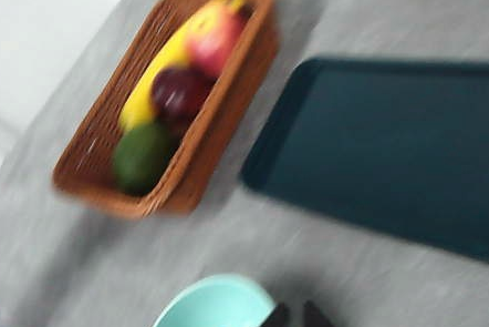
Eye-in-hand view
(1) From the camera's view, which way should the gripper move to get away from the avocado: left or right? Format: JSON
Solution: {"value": "right"}
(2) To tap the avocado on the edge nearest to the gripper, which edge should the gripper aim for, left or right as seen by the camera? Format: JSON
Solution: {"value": "right"}
